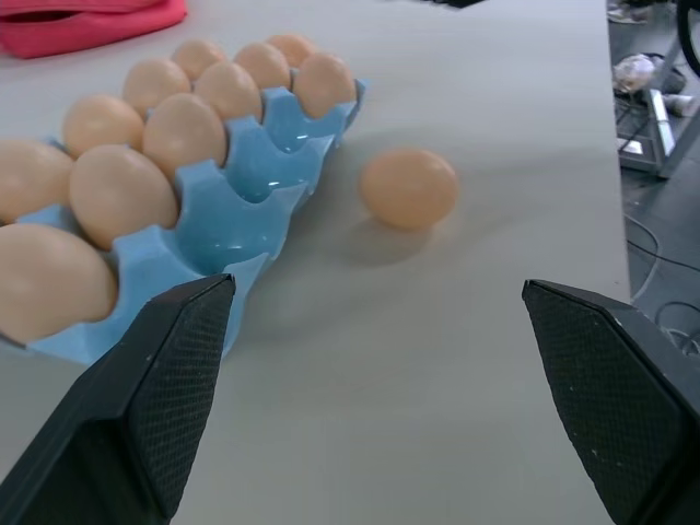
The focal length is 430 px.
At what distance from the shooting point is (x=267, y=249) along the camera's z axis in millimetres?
189

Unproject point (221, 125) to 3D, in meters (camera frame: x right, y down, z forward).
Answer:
(-0.063, -0.068, 0.210)

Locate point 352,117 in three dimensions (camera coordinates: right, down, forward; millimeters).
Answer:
(2, -89, 261)

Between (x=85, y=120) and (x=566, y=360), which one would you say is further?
(x=85, y=120)

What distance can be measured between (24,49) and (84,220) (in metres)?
0.31

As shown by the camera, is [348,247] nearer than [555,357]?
No

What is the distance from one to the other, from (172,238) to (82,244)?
3.2 cm

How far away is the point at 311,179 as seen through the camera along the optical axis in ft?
0.69

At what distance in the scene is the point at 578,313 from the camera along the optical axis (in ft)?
0.26

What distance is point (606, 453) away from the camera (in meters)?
0.07

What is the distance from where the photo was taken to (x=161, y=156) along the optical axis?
0.637 ft

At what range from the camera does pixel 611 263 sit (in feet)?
0.70

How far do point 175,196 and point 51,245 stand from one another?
0.183 feet

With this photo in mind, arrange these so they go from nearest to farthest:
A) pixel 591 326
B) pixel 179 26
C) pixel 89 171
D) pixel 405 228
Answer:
pixel 591 326
pixel 89 171
pixel 405 228
pixel 179 26

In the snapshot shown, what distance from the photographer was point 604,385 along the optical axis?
0.235 feet

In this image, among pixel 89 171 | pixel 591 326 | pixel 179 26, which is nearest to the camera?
pixel 591 326

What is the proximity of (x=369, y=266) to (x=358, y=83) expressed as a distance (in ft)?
0.42

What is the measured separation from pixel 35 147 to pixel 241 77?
0.10m

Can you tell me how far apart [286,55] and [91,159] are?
159mm

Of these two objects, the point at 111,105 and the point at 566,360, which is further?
the point at 111,105

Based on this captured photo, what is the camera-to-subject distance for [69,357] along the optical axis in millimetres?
135

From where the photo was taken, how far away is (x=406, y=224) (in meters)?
0.21

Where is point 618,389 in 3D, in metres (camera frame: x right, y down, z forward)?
(0.043, 0.020, 0.068)
